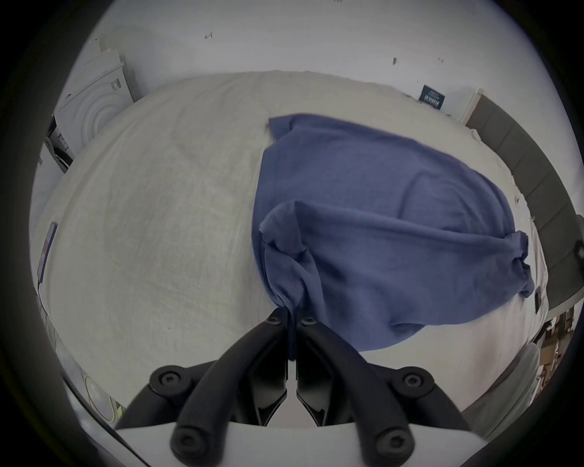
Say whether the spot at (150, 208) is located less than 400 mm from the camera that shot this.
A) No
B) Yes

B) Yes

checking depth order, the spot at (144, 202) or the spot at (389, 275) nearer the camera?
A) the spot at (389, 275)
B) the spot at (144, 202)

A) the spot at (389, 275)

How far is the spot at (375, 293) to the spot at (150, 208)?
A) 277 mm
B) 69 mm
C) 139 mm
D) 555 mm

A) 277 mm

What is the distance between the spot at (395, 105) and the spot at (250, 242), measured point to point?
A) 4420 mm
B) 1223 mm
C) 643 mm
D) 2325 mm

C) 643 mm

Tell me: the spot at (375, 293) or the spot at (394, 193), which is nearer the camera?
A) the spot at (394, 193)
B) the spot at (375, 293)

B) the spot at (375, 293)

